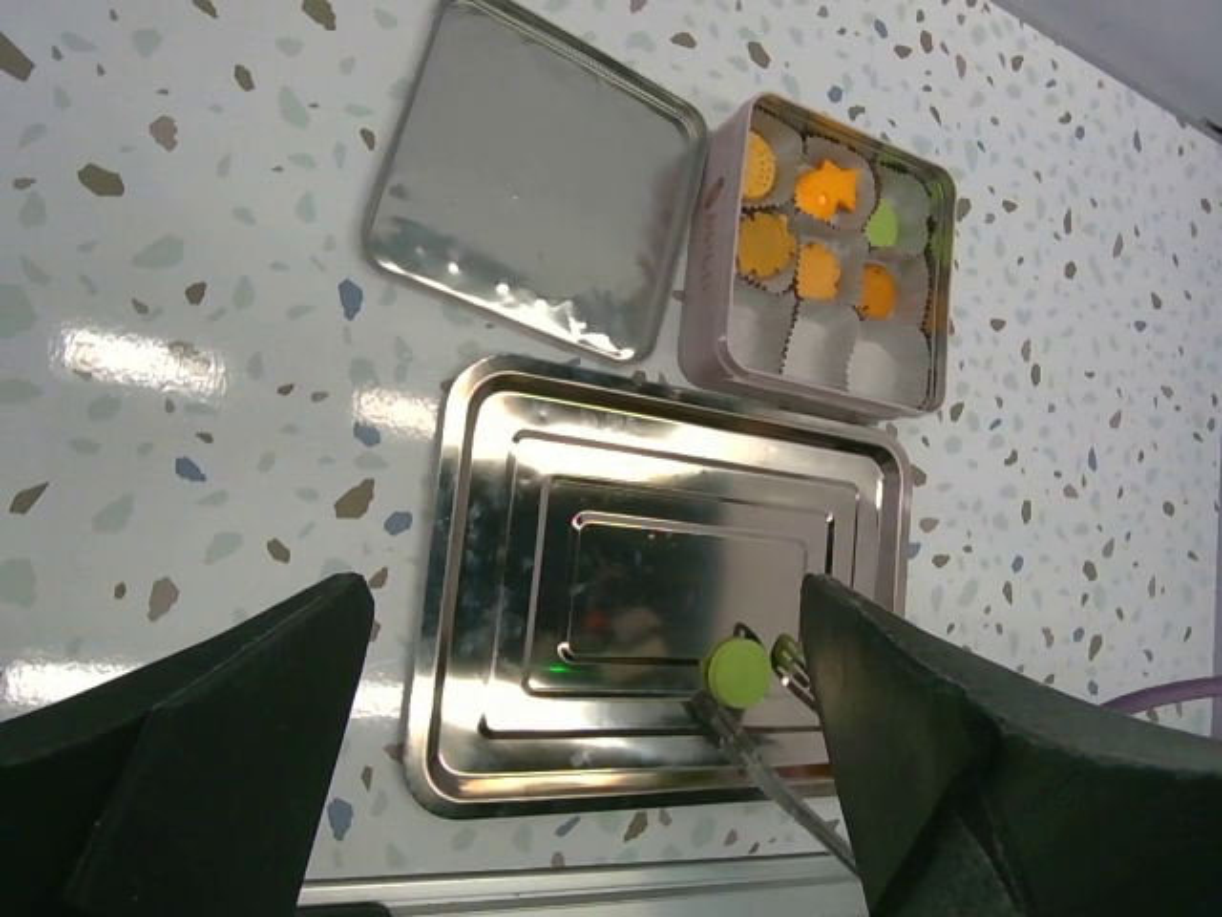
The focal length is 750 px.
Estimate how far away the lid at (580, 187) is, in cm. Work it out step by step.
Physical size: about 18.5 cm
Opposite edges: (401, 123), (685, 225)
Size in pixels = sqrt((685 - 401)^2 + (225 - 123)^2) = 302 px
Depth = focal length * physical size / size in pixels = 750 * 18.5 / 302 = 45.9 cm
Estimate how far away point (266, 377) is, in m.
0.381
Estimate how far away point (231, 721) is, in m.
0.094
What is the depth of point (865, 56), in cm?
57.4
